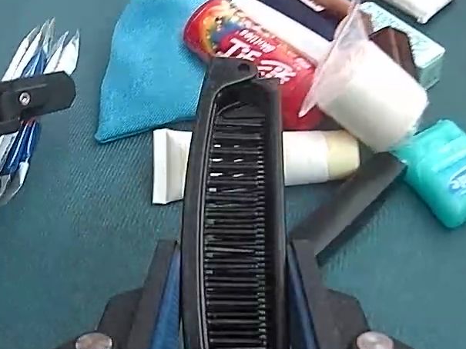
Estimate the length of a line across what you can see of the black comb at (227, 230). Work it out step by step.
Actual size ≈ 2.6 cm
Edge pixels: (180, 232), (285, 229)
Size in the image = √((285 − 180)² + (232 − 229)²) = 105 px
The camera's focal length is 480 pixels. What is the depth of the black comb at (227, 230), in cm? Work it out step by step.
Distance = focal length × actual size ÷ size in the image = 480 × 2.6 ÷ 105 = 11.9 cm
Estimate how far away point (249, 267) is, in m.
0.112
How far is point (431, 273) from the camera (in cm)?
18.5
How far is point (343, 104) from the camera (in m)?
0.195
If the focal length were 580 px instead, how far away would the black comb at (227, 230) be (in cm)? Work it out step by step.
Distance = focal length × actual size ÷ size in the image = 580 × 2.6 ÷ 105 = 14.4 cm
